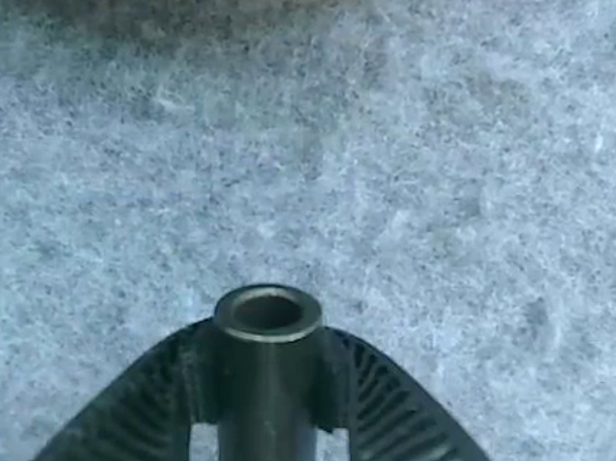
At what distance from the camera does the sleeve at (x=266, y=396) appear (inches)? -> 4.3
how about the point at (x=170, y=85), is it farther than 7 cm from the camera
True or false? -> True.
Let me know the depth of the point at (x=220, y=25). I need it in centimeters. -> 16.0
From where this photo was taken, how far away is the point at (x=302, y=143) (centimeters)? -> 15.8
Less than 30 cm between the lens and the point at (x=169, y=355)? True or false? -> True.
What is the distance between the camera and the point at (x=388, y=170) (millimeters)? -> 157
